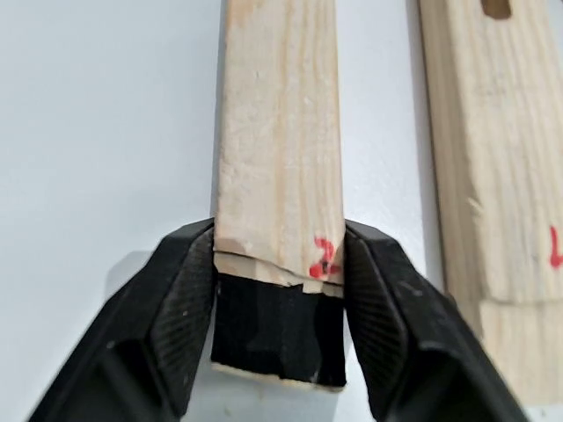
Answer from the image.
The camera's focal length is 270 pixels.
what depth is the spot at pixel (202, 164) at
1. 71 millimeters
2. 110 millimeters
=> 2. 110 millimeters
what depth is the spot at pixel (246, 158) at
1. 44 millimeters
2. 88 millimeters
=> 2. 88 millimeters
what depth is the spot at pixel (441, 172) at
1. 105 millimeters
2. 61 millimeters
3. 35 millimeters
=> 1. 105 millimeters
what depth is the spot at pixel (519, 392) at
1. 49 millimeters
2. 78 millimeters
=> 2. 78 millimeters
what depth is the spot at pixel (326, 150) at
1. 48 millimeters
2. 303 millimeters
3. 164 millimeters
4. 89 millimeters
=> 4. 89 millimeters
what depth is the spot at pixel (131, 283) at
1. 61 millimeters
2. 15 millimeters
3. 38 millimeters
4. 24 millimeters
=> 1. 61 millimeters
